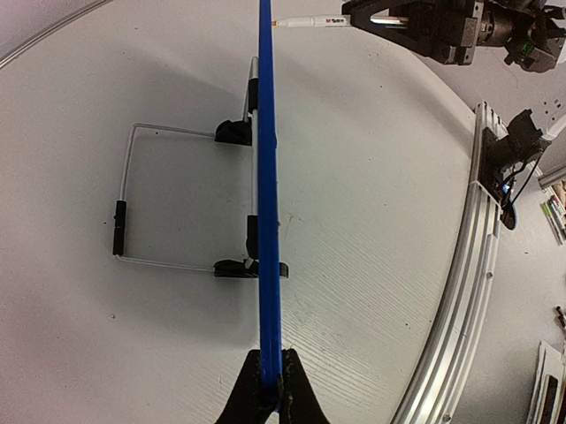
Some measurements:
Query: If each object's y is its pixel distance from the top edge of the image, which is farther from zero, the blue strip at (x=268, y=221) or the marker at (x=327, y=21)? Return JSON.
Result: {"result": "the blue strip"}
Query: Imagine walking toward the camera from a point far beyond both objects along its line of sight. Which would you reach second, the blue strip at (x=268, y=221) or the marker at (x=327, y=21)? Return JSON.
Result: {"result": "the blue strip"}
